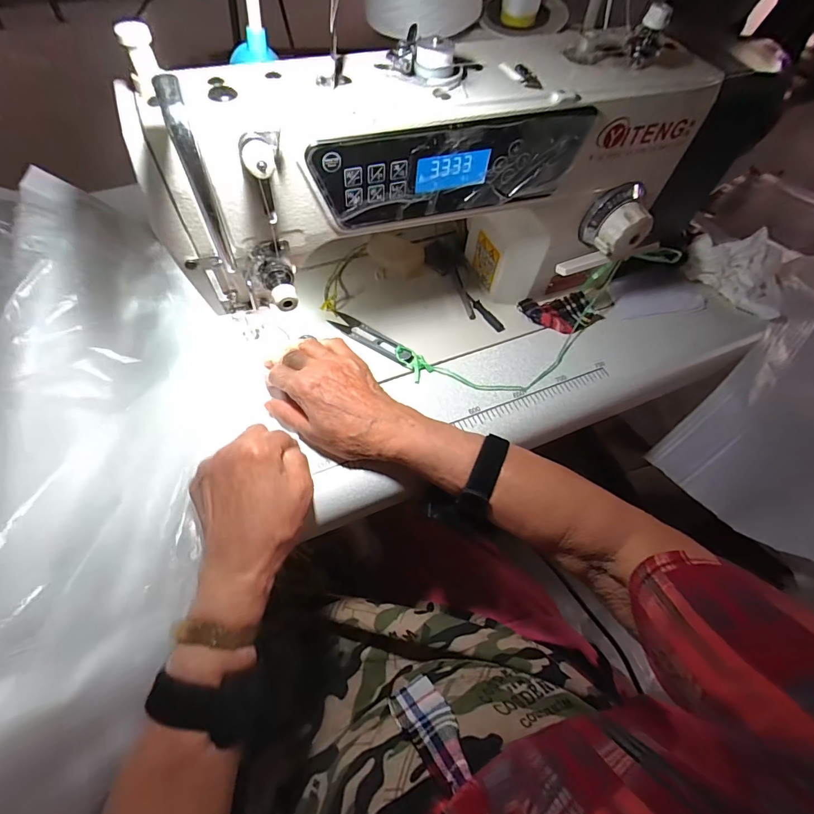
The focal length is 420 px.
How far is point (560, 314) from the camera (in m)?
0.460
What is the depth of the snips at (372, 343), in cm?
43.8
